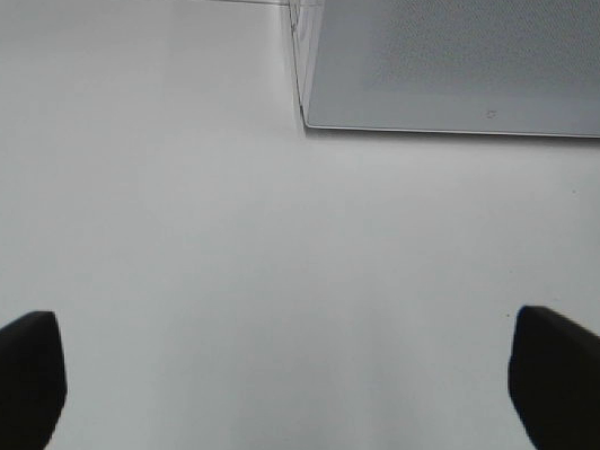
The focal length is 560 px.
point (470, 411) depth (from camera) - 13.5 inches
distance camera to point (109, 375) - 13.1 inches
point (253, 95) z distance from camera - 20.8 inches
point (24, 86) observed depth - 19.8 inches
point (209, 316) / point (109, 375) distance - 2.7 inches
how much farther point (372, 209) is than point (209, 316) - 3.1 inches
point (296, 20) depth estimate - 22.7 inches
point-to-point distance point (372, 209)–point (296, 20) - 9.8 inches
